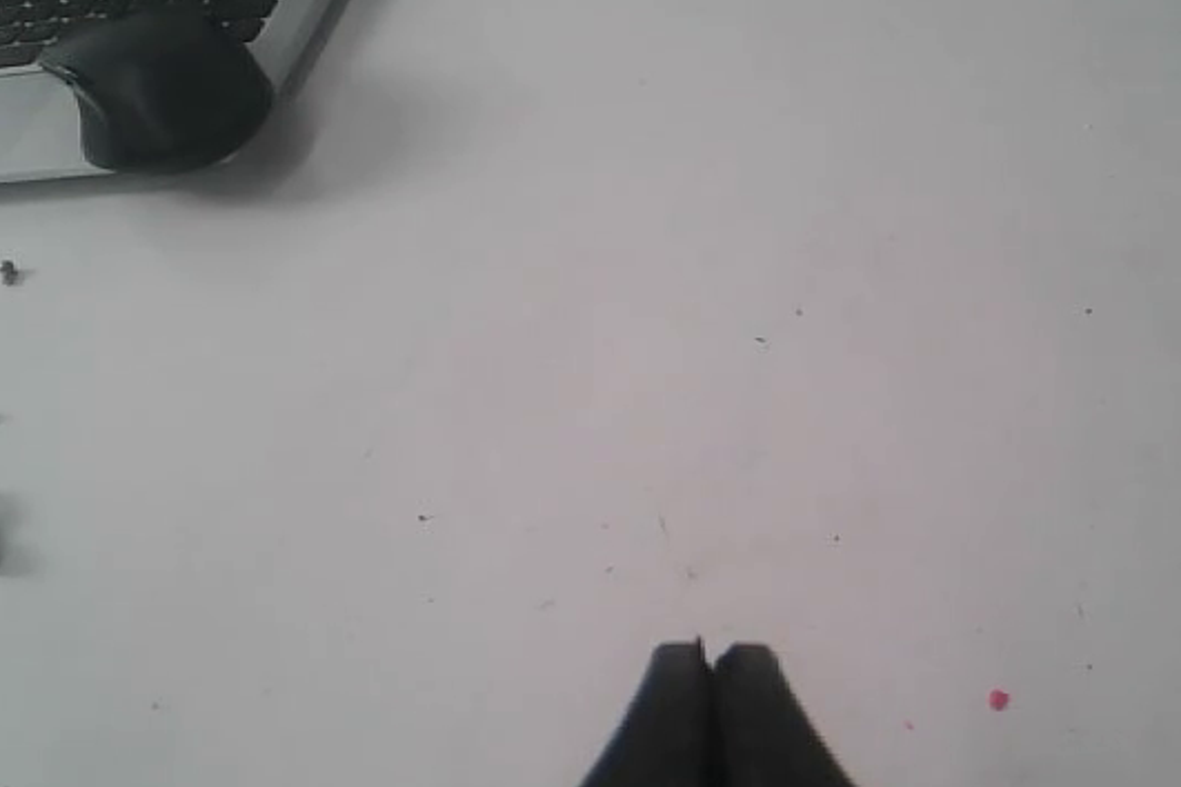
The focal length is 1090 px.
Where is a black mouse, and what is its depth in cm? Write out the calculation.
Pixel: (174, 96)
Edge pixels: (83, 126), (244, 46)
Span in the image = √((244 - 83)² + (126 - 46)²) = 180 px
Real span ≈ 6.3 cm
Distance = focal length · real span / span in the image = 1090 · 6.3 / 180 = 38.1 cm
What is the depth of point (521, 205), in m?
0.375
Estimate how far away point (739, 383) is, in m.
0.305
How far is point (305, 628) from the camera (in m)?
0.269
